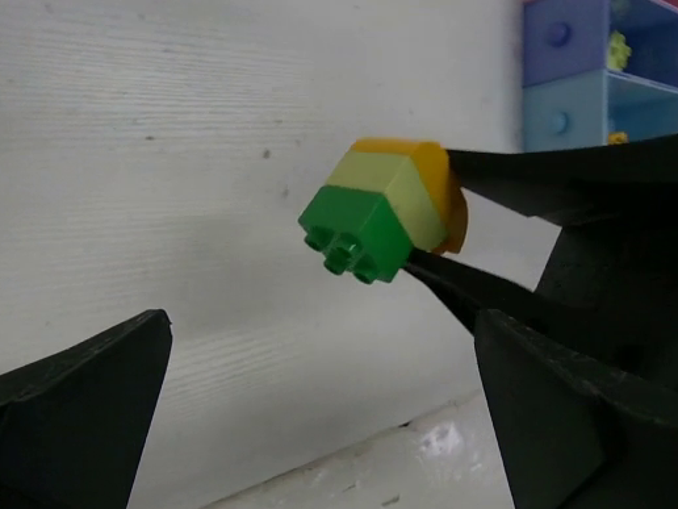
depth of pixel (594, 69)
Measure in inches. 16.4 inches.
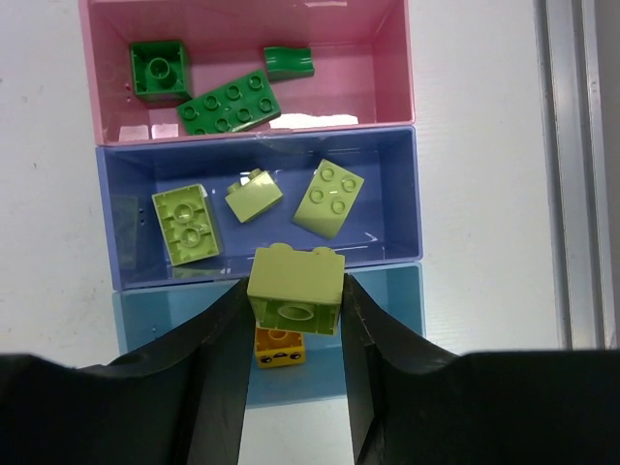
depth of pixel (152, 39)
Measure in inches. 9.2 inches.
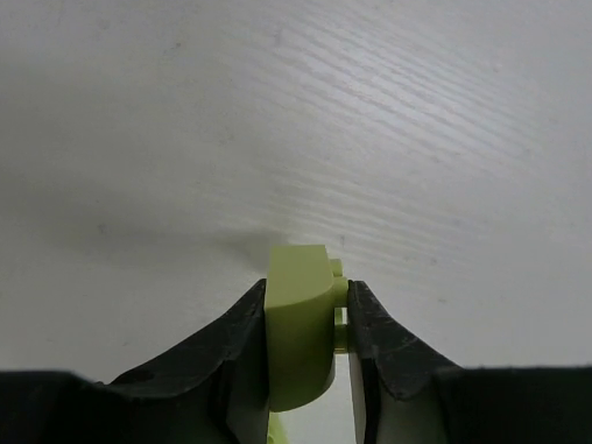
depth of pixel (107, 361)
Measure in inches. 7.0 inches.
